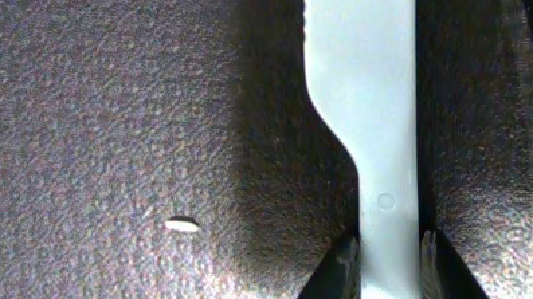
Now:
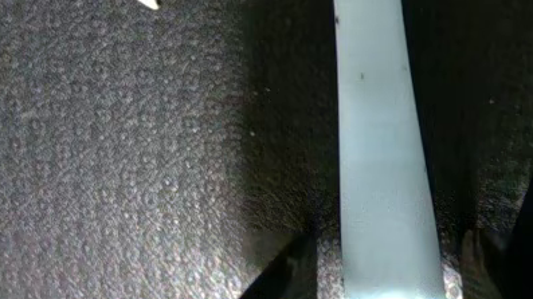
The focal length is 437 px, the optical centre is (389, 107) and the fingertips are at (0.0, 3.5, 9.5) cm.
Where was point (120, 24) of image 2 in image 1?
[162, 243]
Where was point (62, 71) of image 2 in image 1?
[114, 282]
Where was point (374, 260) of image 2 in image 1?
out of view
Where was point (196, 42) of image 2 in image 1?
[230, 254]
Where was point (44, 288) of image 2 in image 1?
out of view
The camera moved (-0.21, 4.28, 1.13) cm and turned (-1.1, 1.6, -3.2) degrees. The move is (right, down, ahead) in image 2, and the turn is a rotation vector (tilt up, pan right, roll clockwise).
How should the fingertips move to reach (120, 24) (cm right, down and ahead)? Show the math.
Same point in image 1: (162, 243)
Lens distortion: small
With the camera's turn undone = (162, 243) rotated by (1.1, -1.6, 3.2) degrees = (140, 223)
Disparity in y = 223 - 24 = 199 px
Pixels from centre = 223 - 107 = 116 px
Depth = (focal length × move down - pixels from centre × move ahead) / disparity = (437 × 4.28 - 116 × 1.13) / 199 = (1870.36 - 131.08) / 199 = 1739.28 / 199 = 8.7 cm
Right of the camera = (x - centre x) × depth / focal length = (120 - 389) × 8.7 / 437 = -5.4 cm
Down from the camera = (y - centre y) × depth / focal length = (24 - 107) × 8.7 / 437 = -1.7 cm
From the fingertips = (right, down, depth) - fingertips = (-5.4, -1.7, 8.7) - (0.0, 3.5, 9.5) = (-5.4, -5.2, -0.8) cm
Between the fingers? no
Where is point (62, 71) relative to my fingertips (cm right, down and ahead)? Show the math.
Same point in image 1: (114, 282)
Lens distortion: small
With the camera's turn undone = (114, 282) rotated by (1.1, -1.6, 3.2) degrees = (89, 259)
Disparity in y = 259 - 71 = 188 px
Pixels from centre = 259 - 107 = 152 px
Depth = (focal length × move down - pixels from centre × move ahead) / disparity = (437 × 4.28 - 152 × 1.13) / 188 = (1870.36 - 171.76) / 188 = 1698.6 / 188 = 9.0 cm
Right of the camera = (x - centre x) × depth / focal length = (62 - 389) × 9.0 / 437 = -6.7 cm
Down from the camera = (y - centre y) × depth / focal length = (71 - 107) × 9.0 / 437 = -0.7 cm
From the fingertips = (right, down, depth) - fingertips = (-6.7, -0.7, 9.0) - (0.0, 3.5, 9.5) = (-6.7, -4.2, -0.5) cm
Between the fingers? no
